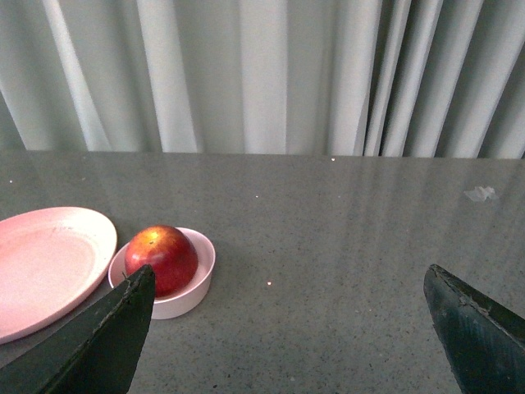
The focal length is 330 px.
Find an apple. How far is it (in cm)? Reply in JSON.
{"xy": [161, 246], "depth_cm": 34.3}
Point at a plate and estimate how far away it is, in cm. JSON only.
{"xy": [57, 250], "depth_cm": 45.8}
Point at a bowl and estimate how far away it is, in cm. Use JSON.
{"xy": [168, 307], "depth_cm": 34.4}
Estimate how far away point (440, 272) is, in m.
0.094
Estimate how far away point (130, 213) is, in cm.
54.1
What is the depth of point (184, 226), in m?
0.510
